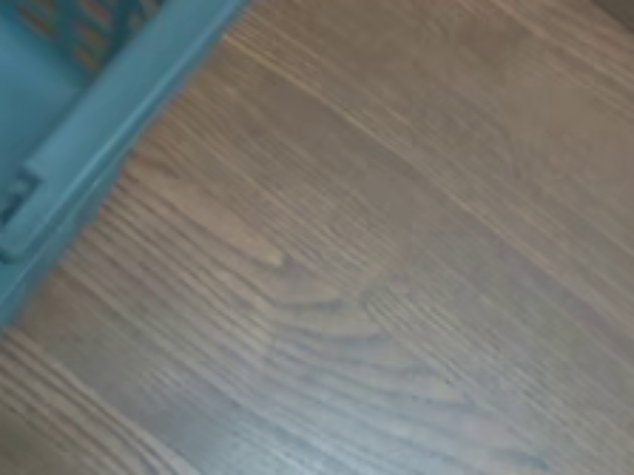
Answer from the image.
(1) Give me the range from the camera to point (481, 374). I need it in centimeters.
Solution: 52.3 centimeters
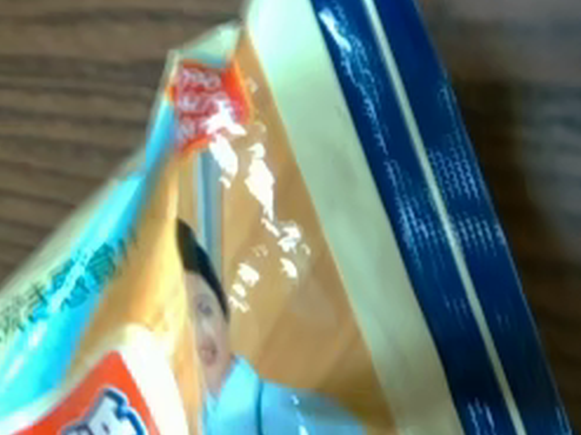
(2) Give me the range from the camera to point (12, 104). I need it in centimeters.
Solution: 19.1 centimeters
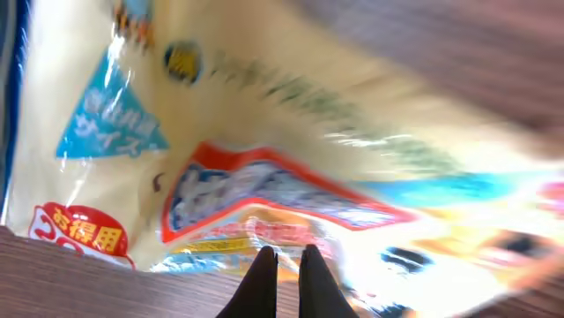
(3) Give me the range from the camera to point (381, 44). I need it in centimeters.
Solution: 11.1 centimeters
